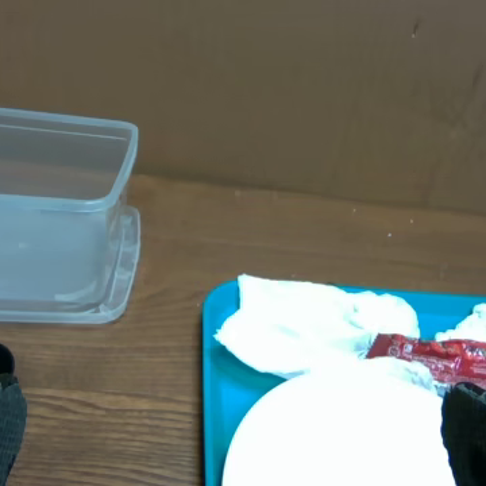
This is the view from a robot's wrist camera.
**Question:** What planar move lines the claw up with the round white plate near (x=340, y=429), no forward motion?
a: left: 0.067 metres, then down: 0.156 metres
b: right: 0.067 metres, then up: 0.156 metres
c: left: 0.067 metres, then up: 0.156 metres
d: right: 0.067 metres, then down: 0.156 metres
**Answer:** d

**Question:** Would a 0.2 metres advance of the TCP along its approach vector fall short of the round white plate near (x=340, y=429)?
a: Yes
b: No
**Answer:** b

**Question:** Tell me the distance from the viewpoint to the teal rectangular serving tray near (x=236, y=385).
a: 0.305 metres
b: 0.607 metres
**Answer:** a

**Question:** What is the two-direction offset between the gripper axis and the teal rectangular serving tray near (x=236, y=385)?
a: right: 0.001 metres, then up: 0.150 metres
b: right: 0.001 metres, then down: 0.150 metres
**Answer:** b

